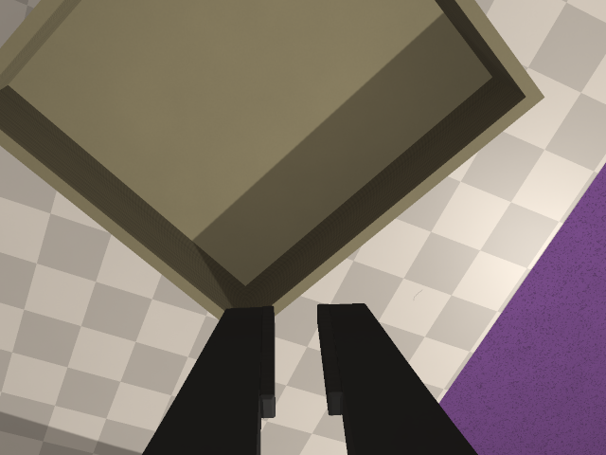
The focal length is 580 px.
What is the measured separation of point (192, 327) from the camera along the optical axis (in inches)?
11.76

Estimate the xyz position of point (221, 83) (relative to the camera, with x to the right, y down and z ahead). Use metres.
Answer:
(-0.034, -0.060, 0.241)

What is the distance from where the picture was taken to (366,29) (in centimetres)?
23.6

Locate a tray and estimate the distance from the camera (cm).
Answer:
(247, 125), 25.0 cm

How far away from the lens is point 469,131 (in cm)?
23.2

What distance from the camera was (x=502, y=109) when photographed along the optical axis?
225mm

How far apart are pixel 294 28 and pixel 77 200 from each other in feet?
0.360

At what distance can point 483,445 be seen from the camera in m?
1.651

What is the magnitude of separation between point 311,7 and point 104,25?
0.269ft

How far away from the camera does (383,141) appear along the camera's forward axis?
258 mm

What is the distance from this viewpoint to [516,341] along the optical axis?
58.60 inches

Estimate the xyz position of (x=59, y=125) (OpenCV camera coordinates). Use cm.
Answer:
(-10.4, -4.3, 24.3)

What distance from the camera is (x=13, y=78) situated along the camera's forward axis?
233 mm

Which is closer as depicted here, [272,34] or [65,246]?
[272,34]

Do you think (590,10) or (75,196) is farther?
(590,10)

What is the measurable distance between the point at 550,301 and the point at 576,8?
1325 millimetres

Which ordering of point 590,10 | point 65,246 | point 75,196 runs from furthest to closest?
point 65,246
point 590,10
point 75,196

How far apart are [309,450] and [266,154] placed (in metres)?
0.189
